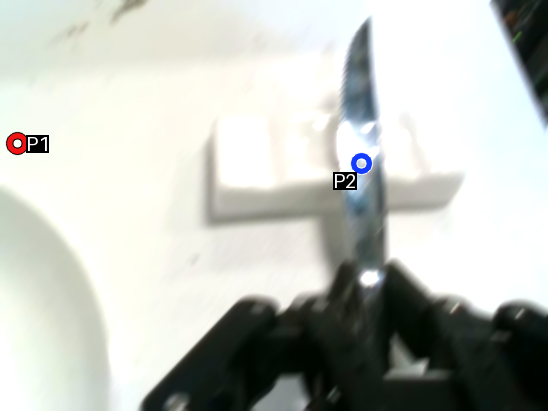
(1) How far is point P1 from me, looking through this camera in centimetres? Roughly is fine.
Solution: 23
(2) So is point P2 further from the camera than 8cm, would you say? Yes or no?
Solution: Yes
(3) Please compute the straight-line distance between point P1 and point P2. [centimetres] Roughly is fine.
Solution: 15
